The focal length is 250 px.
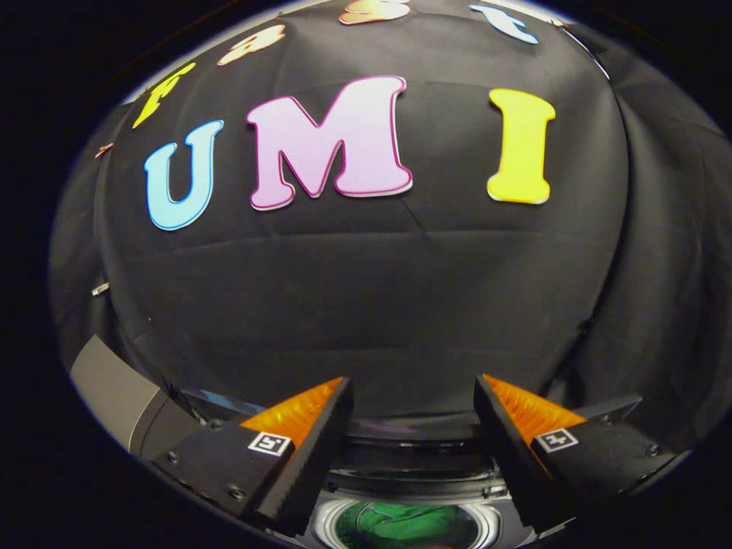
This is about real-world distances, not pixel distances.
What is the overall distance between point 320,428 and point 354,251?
0.469 meters

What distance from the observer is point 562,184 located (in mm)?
415

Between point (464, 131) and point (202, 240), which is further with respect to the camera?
point (202, 240)

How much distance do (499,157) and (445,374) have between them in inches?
26.29

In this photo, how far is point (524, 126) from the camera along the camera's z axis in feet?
1.234

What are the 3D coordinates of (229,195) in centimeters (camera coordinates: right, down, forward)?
(-33.9, -21.7, 51.3)

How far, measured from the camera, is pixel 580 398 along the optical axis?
18.98 inches

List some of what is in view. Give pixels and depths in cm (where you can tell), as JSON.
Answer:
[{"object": "washing machine", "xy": [408, 464]}, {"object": "black cloth wall", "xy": [392, 306], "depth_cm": 57.8}, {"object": "green crumpled clothes", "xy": [408, 526]}, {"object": "grey slanted panel", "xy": [114, 389]}]

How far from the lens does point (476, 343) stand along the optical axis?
591mm

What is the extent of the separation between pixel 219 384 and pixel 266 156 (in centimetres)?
92.7

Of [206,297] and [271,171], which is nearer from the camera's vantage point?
[271,171]

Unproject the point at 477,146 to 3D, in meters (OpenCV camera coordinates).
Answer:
(0.217, -0.315, 0.419)

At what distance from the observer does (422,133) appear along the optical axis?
1.392 ft

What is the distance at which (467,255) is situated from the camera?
0.513m

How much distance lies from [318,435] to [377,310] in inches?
20.00

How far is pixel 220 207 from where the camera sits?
527mm

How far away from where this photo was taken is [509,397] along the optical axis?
0.100 meters

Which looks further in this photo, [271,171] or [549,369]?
[549,369]
